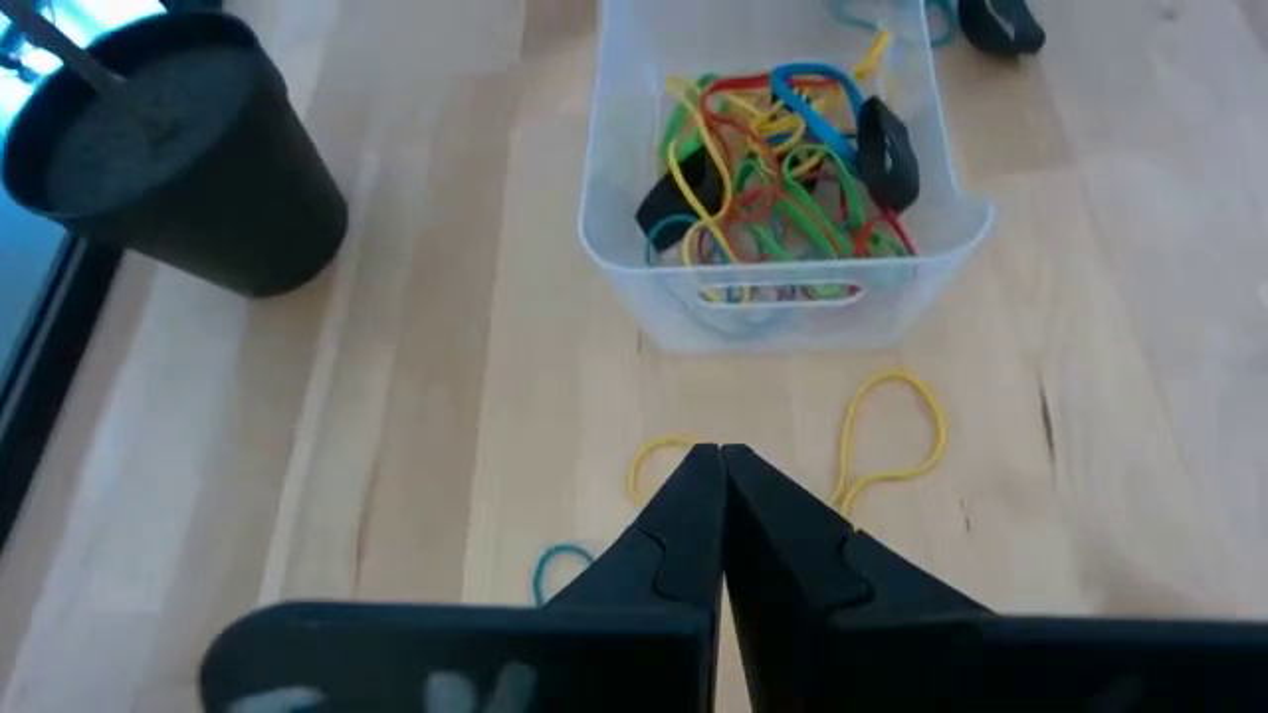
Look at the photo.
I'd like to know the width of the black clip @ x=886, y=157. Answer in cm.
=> About 2.4 centimetres
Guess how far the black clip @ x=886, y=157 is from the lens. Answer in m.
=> About 0.272 metres
